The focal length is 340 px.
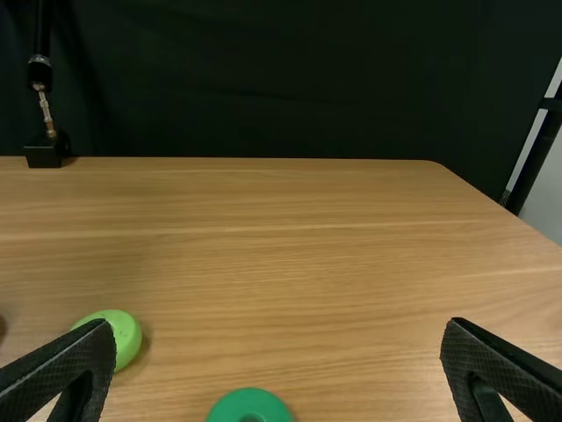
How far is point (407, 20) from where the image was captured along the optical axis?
2.073ft

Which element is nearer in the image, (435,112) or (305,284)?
(305,284)

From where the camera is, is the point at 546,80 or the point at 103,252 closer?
the point at 103,252

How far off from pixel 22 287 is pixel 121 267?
0.086 meters

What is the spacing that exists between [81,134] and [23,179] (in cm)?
20.4

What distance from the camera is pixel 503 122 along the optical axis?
0.756 m

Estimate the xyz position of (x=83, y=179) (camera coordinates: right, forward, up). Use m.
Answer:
(-0.283, 0.500, 0.048)

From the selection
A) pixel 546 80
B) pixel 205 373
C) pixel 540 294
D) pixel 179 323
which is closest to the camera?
pixel 205 373

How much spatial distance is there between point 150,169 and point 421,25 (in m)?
0.563

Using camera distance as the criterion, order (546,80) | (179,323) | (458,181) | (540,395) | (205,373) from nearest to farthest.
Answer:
1. (540,395)
2. (205,373)
3. (179,323)
4. (458,181)
5. (546,80)

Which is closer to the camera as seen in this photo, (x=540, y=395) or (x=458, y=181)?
(x=540, y=395)

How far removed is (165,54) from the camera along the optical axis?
2.006ft

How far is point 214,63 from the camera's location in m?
0.629

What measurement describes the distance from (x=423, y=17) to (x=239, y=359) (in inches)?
26.69

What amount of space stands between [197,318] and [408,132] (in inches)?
24.79

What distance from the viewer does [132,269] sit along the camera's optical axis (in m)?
0.345

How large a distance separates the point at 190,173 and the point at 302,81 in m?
0.294

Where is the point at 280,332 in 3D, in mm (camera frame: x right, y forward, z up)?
(5, 291, -103)

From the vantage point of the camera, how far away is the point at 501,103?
2.406ft

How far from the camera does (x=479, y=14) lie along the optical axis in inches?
25.26

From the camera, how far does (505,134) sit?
769 millimetres

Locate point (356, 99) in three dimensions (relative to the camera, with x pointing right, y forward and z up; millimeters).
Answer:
(164, 692, 229)

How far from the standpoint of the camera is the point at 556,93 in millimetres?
721
